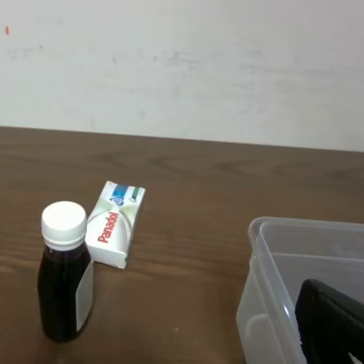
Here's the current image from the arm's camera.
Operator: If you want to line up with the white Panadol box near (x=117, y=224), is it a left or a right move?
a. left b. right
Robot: a
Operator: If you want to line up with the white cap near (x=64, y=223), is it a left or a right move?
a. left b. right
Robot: a
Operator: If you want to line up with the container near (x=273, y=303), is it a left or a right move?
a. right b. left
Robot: a
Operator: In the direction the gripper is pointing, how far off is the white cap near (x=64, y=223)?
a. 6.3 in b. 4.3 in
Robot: b
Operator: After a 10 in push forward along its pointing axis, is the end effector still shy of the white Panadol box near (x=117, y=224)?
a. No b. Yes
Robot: a
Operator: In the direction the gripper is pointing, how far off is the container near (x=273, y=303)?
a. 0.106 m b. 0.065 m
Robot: b
